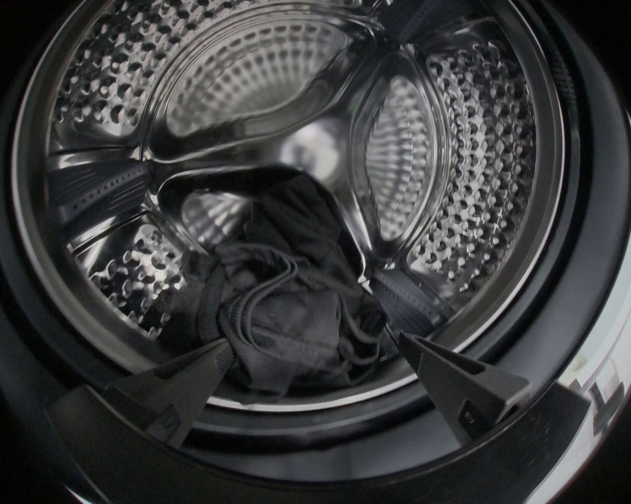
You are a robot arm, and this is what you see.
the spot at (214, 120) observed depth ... 167 mm
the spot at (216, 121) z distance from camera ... 168 mm
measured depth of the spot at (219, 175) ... 205 mm
